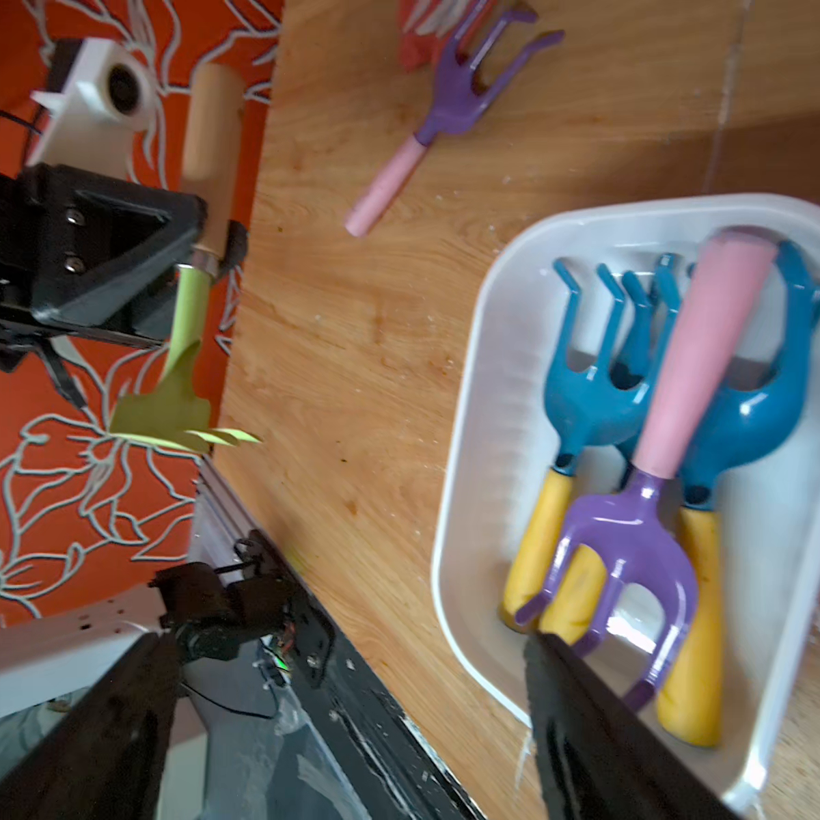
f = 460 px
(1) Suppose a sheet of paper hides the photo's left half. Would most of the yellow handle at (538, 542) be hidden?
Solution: no
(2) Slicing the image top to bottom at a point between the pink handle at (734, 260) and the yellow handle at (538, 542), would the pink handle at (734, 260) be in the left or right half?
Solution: right
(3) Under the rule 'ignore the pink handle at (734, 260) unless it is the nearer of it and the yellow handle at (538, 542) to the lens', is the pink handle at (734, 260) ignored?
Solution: no
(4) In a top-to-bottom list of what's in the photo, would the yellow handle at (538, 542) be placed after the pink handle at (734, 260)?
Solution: yes
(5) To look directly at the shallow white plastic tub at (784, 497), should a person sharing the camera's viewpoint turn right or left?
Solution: right
